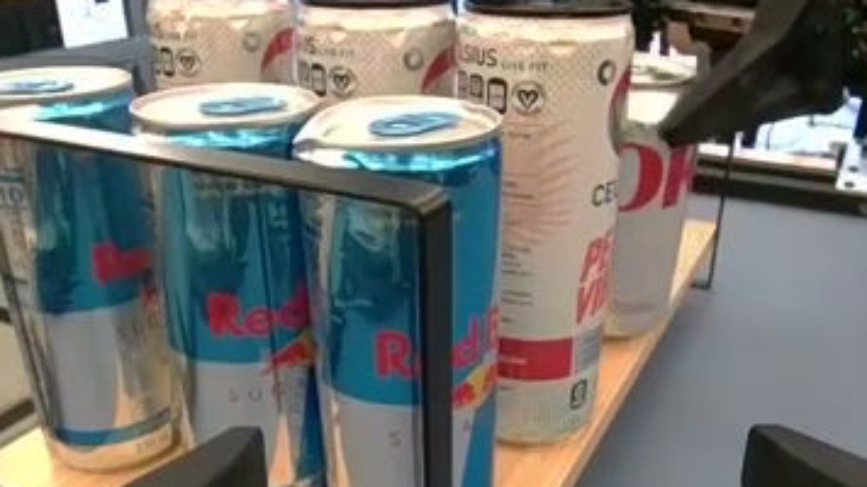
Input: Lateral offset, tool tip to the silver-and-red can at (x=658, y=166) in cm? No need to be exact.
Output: right by 8 cm
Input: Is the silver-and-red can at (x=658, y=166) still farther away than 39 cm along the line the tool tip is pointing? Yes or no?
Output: no
